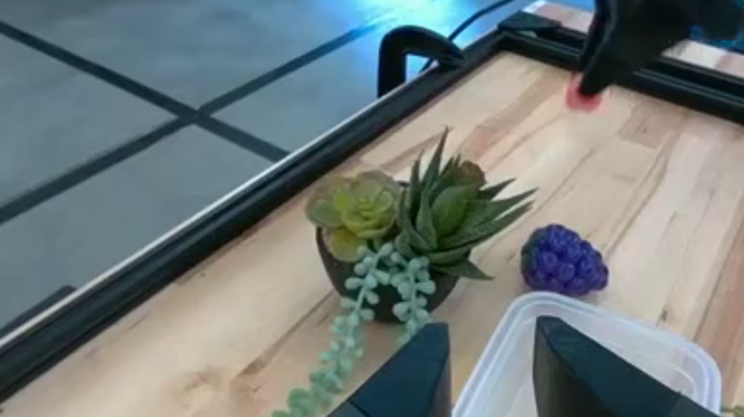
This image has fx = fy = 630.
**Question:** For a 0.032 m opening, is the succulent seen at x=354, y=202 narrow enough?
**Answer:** No

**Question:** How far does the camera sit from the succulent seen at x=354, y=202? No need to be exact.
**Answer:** 0.39 m

